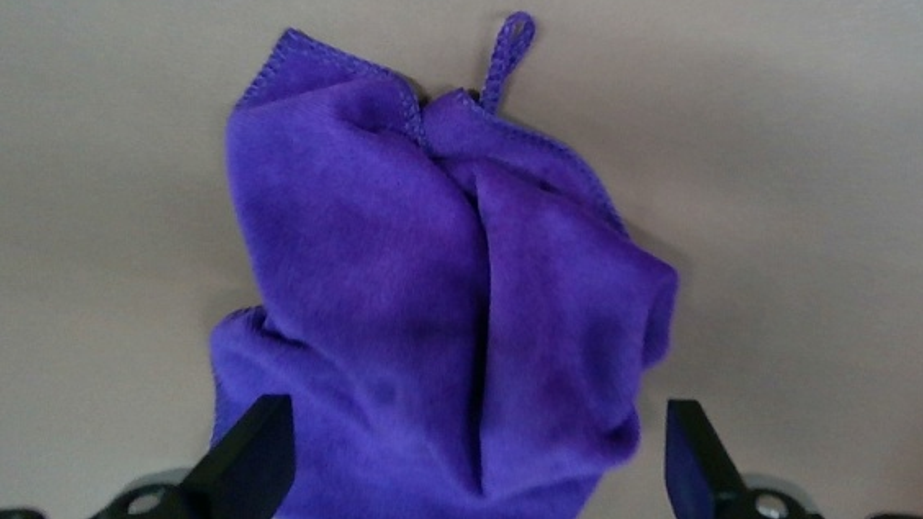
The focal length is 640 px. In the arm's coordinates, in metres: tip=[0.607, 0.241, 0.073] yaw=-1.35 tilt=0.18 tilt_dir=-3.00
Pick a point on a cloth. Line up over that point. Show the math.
Cloth: at (460, 326)
Going straight down, the gripper lands at: (495, 323)
Error right in the image: about -0.012 m
Error up in the image: about -0.001 m
Image right, in the arm's axes = (cos(yaw), sin(yaw)) = (cos(-1.35), sin(-1.35)) = (0.219, -0.976)
Image up, in the arm's axes = (-sin(yaw), cos(yaw)) = (0.976, 0.219)
Move = error right * image right + error up * image up = -0.012 * (0.219, -0.976) + (-0.001) * (0.976, 0.219) = (-0.004, 0.011) m
New position = tip + move = (0.607, 0.241) + (-0.004, 0.011) = (0.603, 0.252) m
Distance to move = sqrt((-0.004)^2 + 0.011^2) = 0.012 m
Lined up to begin with (within 0.02 m)? 0.012 < 0.02, so yes
